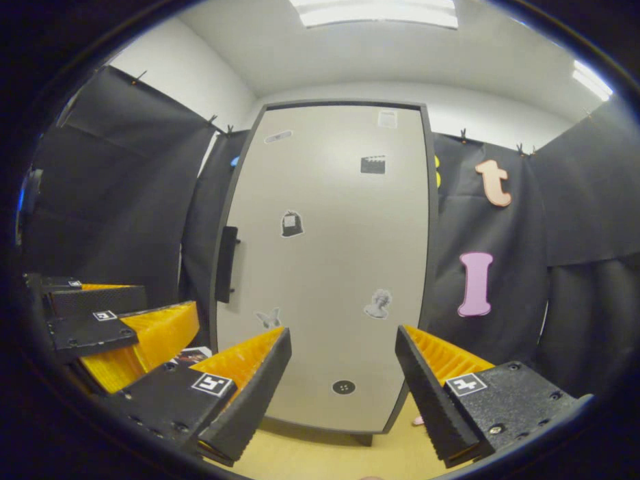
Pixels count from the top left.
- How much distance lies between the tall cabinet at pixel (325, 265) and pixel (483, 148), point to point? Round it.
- 106 centimetres.
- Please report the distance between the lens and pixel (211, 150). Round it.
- 122 centimetres.
